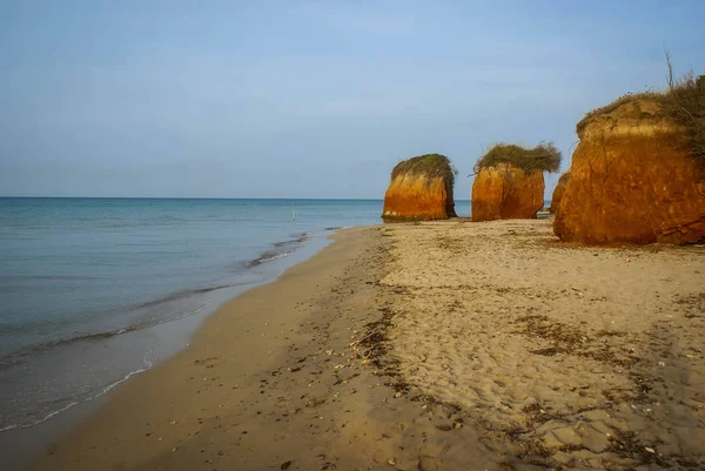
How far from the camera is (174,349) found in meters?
6.87

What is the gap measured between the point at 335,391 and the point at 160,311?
19.1ft

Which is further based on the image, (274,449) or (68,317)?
(68,317)

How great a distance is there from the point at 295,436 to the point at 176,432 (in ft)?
3.88

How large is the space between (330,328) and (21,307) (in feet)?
21.5

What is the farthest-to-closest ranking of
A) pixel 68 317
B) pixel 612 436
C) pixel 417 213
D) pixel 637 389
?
pixel 417 213, pixel 68 317, pixel 637 389, pixel 612 436

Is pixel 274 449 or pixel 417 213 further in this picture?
pixel 417 213

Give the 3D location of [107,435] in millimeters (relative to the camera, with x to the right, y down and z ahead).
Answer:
(-2343, 1910, 4336)

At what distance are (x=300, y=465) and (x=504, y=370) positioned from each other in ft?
8.02

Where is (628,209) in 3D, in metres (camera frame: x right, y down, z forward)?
(7.83, -0.74, 12.89)

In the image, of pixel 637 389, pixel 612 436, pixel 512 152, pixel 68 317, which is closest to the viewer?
pixel 612 436

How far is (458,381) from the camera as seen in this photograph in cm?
462

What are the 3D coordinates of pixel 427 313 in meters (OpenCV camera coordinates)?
(1.18, 1.23, 7.20)

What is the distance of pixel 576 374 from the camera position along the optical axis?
462cm

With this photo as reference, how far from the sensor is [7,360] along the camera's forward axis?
20.7 ft

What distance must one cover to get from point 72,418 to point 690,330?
23.8 ft

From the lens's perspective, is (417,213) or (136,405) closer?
(136,405)

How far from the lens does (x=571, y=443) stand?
3.42m

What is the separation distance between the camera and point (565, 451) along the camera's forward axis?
334 cm

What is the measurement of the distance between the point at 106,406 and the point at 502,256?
9.81 metres

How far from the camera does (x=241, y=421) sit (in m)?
4.29

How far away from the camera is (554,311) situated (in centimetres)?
687

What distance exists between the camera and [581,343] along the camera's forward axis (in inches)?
216
